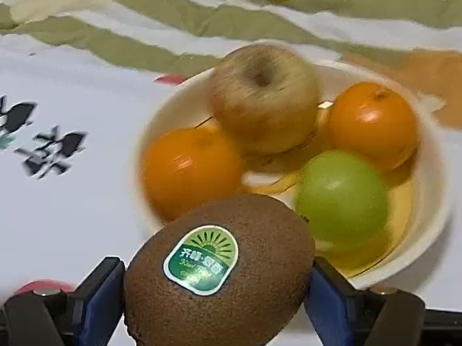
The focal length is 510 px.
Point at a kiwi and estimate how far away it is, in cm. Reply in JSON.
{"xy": [186, 331], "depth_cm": 11.8}
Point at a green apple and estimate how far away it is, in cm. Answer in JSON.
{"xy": [340, 193], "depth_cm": 25.4}
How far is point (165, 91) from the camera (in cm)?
41.6
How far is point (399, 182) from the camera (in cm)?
30.9
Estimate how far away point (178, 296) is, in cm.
12.0
